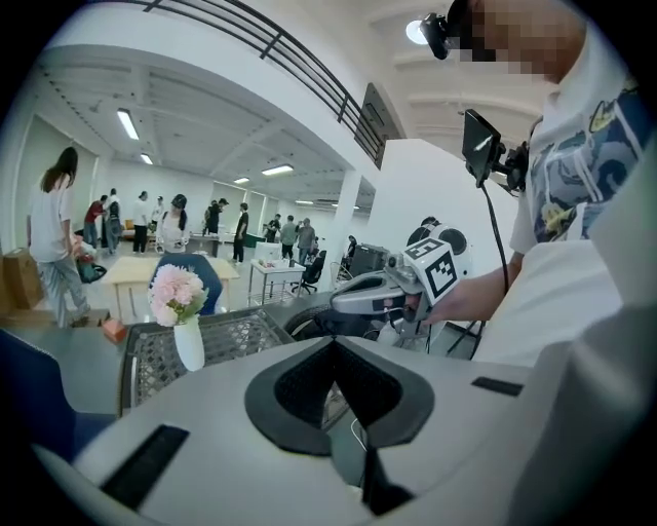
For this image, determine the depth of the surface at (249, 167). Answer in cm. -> 393.1cm
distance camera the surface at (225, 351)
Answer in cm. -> 45.1cm
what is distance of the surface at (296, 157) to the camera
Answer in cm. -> 310.2cm
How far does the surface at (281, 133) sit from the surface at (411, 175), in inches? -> 107.6in
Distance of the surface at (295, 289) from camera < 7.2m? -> yes
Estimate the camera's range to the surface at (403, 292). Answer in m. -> 0.201m
